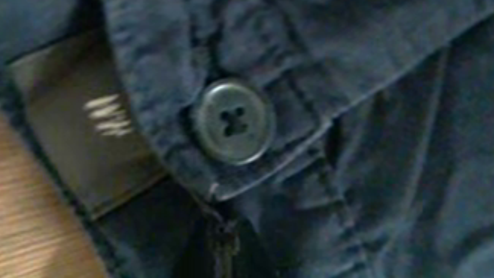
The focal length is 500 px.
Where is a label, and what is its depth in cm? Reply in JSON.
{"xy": [84, 123], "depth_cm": 10.2}
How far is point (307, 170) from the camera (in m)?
0.12
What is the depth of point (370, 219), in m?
0.13
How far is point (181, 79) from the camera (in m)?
0.11
